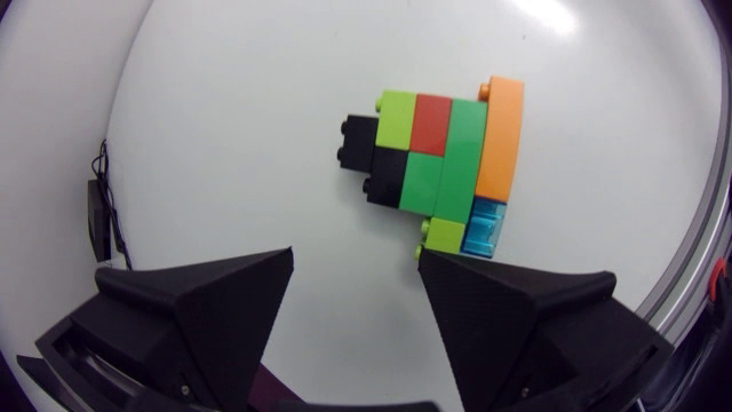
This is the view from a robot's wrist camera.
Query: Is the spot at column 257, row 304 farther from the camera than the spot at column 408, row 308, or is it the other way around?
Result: Of the two, the spot at column 257, row 304 and the spot at column 408, row 308, the farther is the spot at column 408, row 308.
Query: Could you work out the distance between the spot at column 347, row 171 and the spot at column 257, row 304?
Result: From the spot at column 347, row 171 to the spot at column 257, row 304 it is 0.119 m.
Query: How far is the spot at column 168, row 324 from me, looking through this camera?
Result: The camera sees the spot at column 168, row 324 at a depth of 0.040 m.
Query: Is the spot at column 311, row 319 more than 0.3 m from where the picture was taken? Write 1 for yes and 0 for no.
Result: 0
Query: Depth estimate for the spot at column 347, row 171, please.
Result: In this image, the depth of the spot at column 347, row 171 is roughly 0.183 m.
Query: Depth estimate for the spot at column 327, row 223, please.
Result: The camera depth at the spot at column 327, row 223 is 0.193 m.
